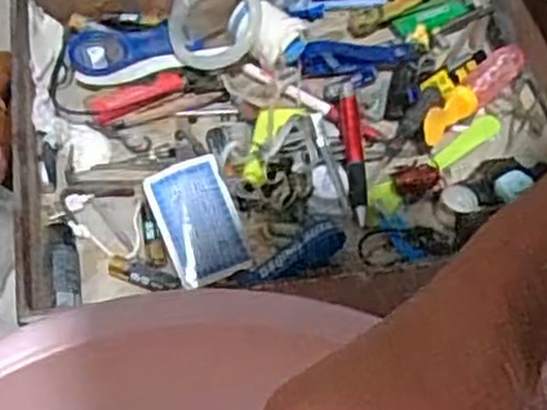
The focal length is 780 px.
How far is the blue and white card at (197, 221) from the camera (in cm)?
54.2
